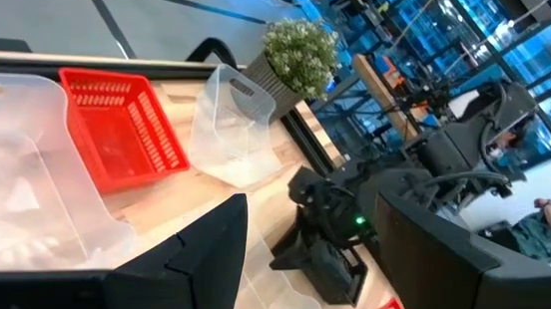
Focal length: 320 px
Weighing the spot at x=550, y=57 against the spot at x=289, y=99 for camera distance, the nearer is the spot at x=289, y=99.
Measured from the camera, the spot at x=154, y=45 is 7.0 ft away.
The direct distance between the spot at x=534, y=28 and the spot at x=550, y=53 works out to 1.2 ft.
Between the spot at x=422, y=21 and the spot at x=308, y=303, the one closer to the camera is the spot at x=308, y=303.
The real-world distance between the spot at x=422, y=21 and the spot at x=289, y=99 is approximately 14.3 ft.
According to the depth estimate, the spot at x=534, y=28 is 12.3 ft from the camera.
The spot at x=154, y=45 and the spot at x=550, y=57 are 14.5 ft apart.
